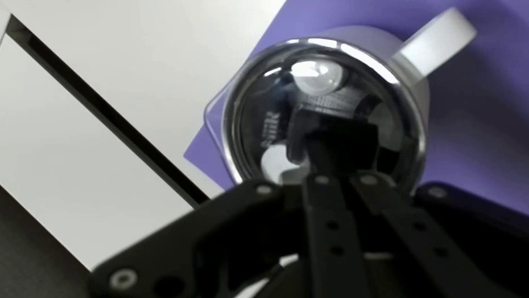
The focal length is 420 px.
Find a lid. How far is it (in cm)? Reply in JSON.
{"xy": [322, 112], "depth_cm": 17.7}
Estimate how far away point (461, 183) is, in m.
0.256
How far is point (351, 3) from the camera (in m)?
0.246
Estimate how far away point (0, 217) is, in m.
0.430
